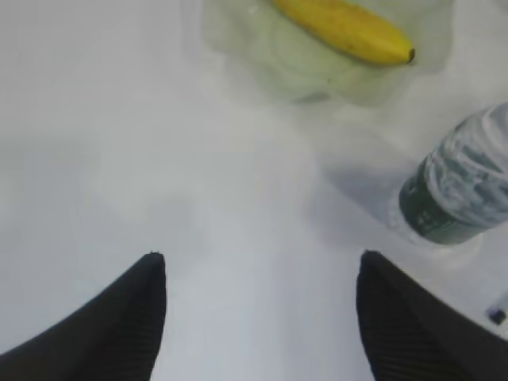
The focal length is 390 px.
Question: does the gripper need to shift left to line up with the bottle
Answer yes or no.
Answer: no

Question: How far left/right, up/down and in/out from the fingertips is the banana? Answer in m.
Answer: right 0.077; up 0.072; forward 0.263

